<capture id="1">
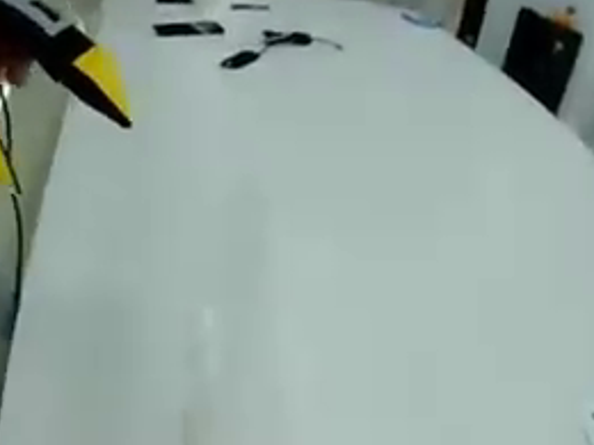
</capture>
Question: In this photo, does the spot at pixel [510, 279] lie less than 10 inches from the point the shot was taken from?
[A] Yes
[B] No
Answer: B

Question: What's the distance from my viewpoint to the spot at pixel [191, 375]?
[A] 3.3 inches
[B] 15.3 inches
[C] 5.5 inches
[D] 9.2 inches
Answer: B

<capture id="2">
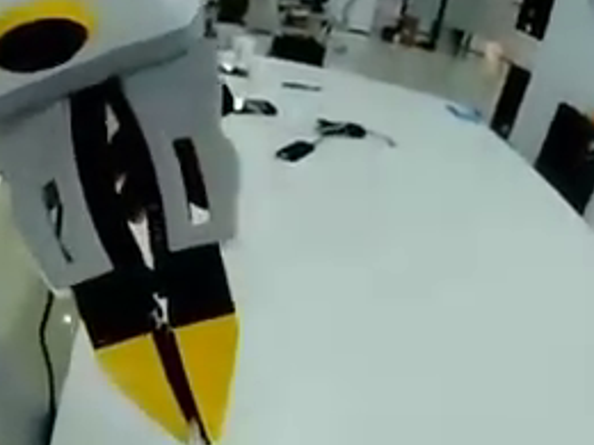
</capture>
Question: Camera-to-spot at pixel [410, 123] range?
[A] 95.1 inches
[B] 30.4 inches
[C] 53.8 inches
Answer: C

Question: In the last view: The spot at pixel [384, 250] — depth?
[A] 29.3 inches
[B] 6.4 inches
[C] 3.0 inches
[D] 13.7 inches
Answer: A

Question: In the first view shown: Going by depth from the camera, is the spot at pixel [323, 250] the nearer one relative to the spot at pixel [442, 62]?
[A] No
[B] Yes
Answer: B

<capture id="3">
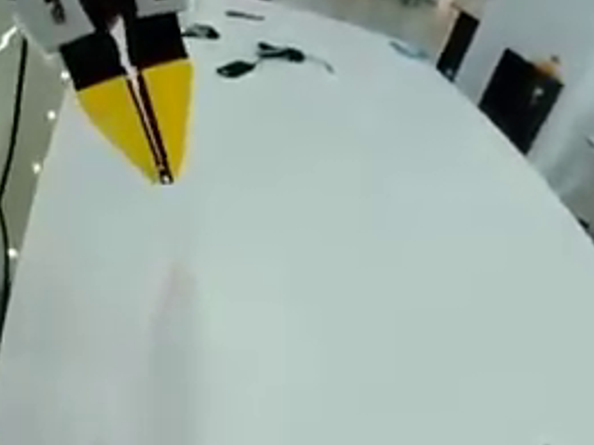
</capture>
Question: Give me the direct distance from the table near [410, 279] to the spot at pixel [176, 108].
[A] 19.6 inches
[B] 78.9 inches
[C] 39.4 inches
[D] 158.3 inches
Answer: A

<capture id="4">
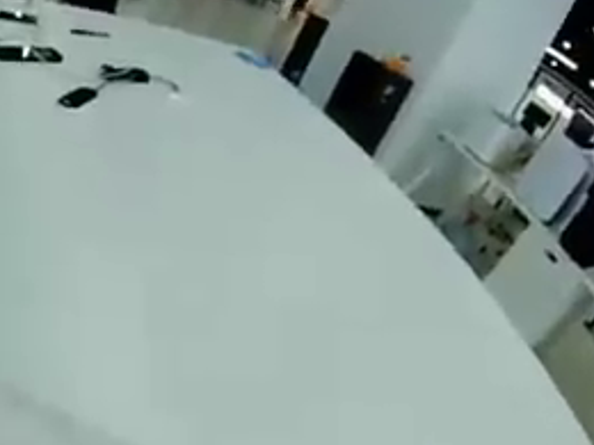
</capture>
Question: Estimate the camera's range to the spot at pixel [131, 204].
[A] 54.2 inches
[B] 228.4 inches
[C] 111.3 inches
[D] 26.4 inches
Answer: D

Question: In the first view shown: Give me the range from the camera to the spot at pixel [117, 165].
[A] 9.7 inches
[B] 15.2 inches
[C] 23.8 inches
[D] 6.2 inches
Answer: C

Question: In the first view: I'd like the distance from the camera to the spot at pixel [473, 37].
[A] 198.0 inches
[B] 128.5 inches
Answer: B

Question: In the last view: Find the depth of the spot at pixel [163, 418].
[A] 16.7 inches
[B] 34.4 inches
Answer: A

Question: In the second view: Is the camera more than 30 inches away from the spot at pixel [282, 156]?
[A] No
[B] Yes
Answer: B

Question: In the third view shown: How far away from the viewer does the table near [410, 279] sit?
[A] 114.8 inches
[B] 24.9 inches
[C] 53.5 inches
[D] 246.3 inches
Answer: B

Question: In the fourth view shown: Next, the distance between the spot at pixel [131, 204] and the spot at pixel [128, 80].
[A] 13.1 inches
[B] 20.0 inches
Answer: B

